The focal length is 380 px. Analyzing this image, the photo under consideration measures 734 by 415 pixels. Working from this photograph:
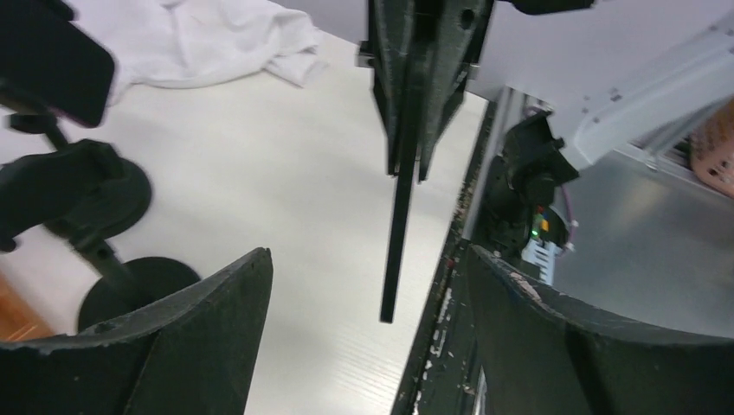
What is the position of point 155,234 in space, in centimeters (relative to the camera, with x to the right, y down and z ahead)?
(-24.0, 2.9, 41.1)

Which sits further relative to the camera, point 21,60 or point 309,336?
point 309,336

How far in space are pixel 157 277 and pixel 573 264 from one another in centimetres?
51.1

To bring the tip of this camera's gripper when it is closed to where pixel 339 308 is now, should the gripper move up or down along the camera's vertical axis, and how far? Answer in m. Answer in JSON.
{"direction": "down", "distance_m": 0.090}

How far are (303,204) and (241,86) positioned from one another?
9.16 inches

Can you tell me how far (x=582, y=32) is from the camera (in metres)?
0.610

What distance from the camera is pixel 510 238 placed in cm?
49.9

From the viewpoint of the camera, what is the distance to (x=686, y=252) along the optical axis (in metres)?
0.570

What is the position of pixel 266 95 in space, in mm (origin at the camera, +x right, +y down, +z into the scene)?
(-162, -172, 567)

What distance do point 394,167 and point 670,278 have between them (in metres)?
0.550

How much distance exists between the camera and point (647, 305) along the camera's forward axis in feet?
1.629

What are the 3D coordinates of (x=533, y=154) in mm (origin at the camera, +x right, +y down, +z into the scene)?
(176, -60, 408)

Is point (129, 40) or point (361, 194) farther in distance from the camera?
point (129, 40)

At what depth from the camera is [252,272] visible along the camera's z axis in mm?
123

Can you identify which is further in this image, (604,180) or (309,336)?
(604,180)

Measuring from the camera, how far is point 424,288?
0.445 metres

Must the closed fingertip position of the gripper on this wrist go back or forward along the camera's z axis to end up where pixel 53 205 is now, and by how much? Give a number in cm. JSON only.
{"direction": "forward", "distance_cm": 5.3}

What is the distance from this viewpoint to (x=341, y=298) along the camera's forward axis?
0.415m

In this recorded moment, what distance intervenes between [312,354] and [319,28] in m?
0.640

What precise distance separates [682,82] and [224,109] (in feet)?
1.743

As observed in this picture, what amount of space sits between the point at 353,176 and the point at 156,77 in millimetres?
313

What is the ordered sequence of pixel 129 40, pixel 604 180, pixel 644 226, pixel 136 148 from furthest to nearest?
pixel 604 180, pixel 644 226, pixel 129 40, pixel 136 148

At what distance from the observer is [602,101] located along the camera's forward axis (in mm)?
380

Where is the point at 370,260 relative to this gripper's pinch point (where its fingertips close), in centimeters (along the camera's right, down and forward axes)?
(-0.2, 4.4, 30.0)

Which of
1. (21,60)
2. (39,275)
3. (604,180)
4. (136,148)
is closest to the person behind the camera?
(21,60)

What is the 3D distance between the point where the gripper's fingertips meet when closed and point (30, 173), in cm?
18.5

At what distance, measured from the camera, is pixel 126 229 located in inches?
15.94
